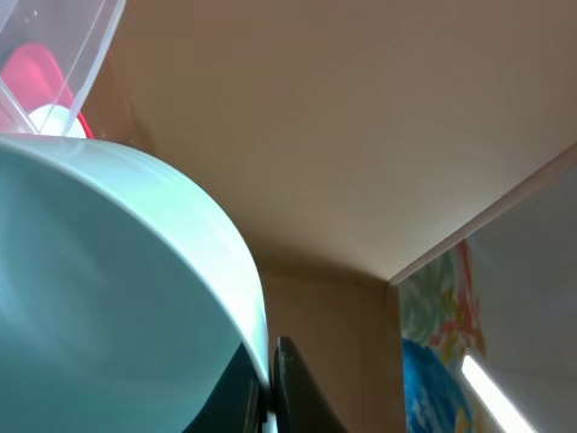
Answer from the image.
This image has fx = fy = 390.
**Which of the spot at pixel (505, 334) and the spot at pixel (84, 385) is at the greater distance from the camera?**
the spot at pixel (505, 334)

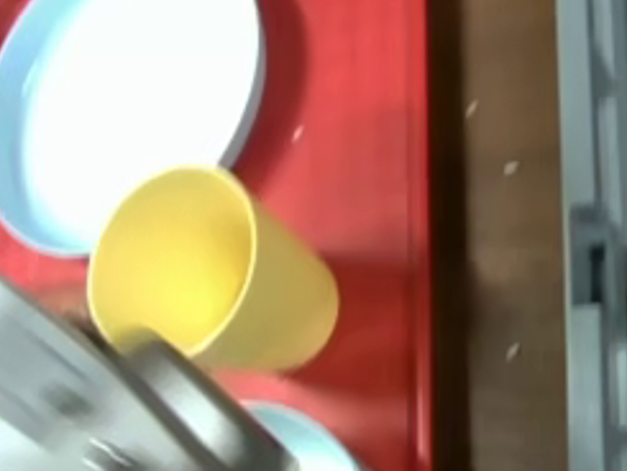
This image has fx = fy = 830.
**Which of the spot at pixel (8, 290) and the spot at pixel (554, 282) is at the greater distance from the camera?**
the spot at pixel (554, 282)

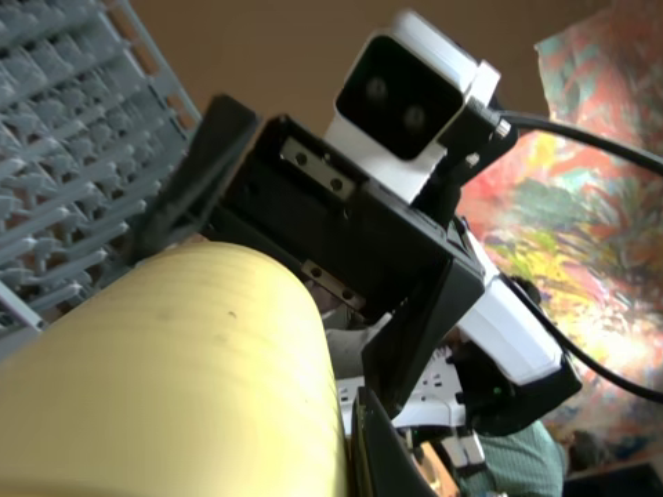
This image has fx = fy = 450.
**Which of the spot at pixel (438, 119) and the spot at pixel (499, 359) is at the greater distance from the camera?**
the spot at pixel (499, 359)

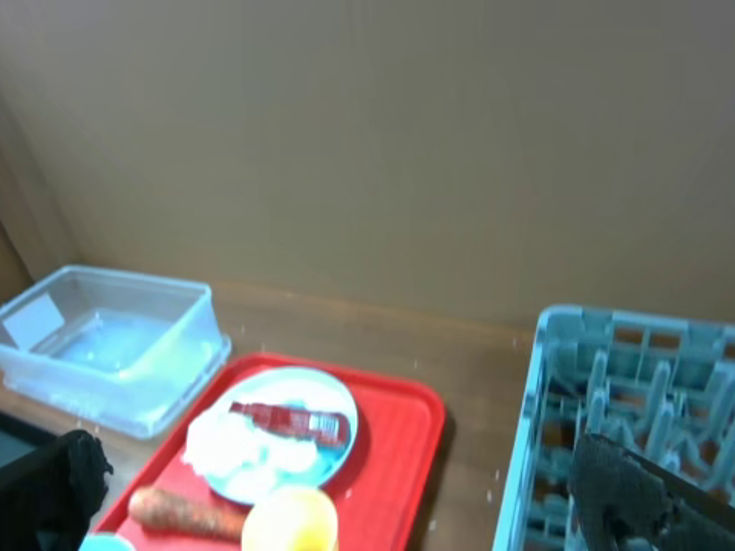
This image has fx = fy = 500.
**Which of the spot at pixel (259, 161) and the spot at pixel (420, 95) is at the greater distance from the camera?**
the spot at pixel (259, 161)

